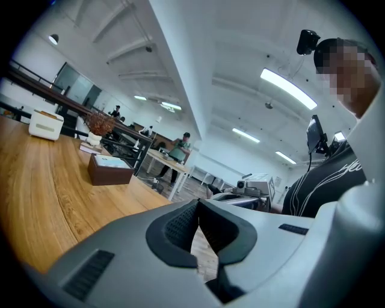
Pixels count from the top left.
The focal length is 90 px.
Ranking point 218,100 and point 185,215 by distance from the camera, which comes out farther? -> point 218,100
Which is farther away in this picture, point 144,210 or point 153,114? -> point 153,114
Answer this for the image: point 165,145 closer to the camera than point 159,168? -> no
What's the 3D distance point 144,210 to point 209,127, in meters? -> 5.27 meters
